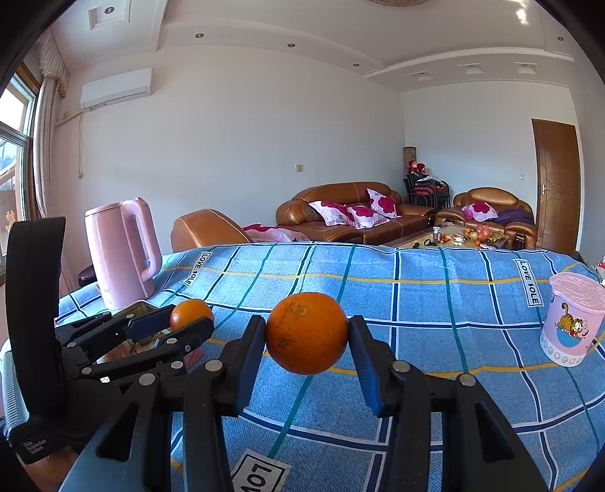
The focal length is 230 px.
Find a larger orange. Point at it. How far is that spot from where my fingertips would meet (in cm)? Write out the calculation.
Where the fingertips would meet: pixel (307, 324), depth ≈ 12.9 cm
Larger orange: pixel (307, 333), depth ≈ 10.6 cm
Ahead = object depth − fingertip depth = 10.6 − 12.9 = -2.3 cm
Right of the fingertips ≈ 0.0 cm
Down from the fingertips ≈ -0.2 cm
Straight-line distance = √(ahead² + right² + down²) = √((-2.3)² + 0.0² + (-0.2)²) = 2.3 cm
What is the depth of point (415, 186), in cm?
342.1
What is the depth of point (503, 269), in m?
0.265
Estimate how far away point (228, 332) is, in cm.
28.9
